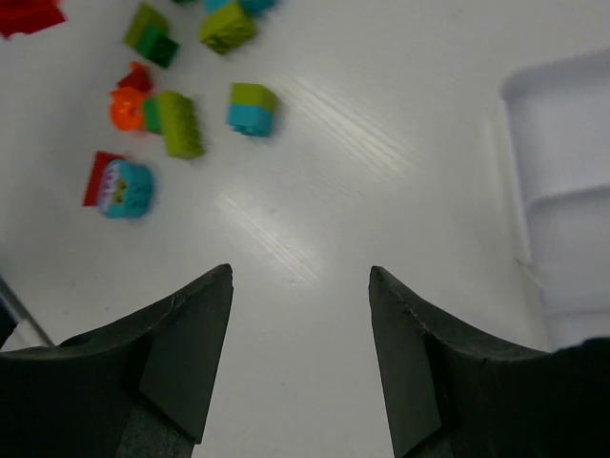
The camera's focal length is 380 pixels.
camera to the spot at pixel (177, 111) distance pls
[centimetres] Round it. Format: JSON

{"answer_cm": 37}

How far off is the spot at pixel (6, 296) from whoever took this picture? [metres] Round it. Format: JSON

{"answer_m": 0.49}

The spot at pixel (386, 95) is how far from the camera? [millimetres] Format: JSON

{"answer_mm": 326}

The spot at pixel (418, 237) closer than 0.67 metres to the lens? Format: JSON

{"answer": true}

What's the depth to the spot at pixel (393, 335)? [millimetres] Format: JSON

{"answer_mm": 102}

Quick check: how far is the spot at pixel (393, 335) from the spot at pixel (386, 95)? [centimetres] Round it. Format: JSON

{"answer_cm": 27}

